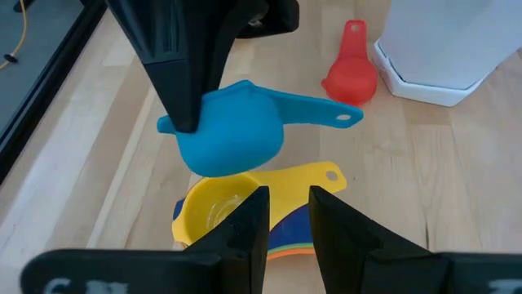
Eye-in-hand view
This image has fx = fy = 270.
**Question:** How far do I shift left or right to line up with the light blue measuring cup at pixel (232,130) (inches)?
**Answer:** Looks like 1.0 in left.

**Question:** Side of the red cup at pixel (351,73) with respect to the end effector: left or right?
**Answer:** The red cup at pixel (351,73)? right.

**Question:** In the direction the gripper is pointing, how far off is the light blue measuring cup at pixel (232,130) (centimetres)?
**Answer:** 3.4 cm more.

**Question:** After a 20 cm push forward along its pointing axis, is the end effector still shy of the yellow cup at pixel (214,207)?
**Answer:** no

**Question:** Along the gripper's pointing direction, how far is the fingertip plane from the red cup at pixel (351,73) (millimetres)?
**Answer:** Approximately 220 mm.

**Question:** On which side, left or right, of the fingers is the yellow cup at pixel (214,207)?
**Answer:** Left, I think.

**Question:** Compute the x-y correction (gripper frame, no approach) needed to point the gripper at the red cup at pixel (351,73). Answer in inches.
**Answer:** The in-plane displacement from the gripper axis to the red cup at pixel (351,73) amounts to 3.6 in right and 1.4 in up.

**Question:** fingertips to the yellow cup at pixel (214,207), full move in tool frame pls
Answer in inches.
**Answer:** Move 2.1 in left, 2.8 in down and 4.0 in forward.

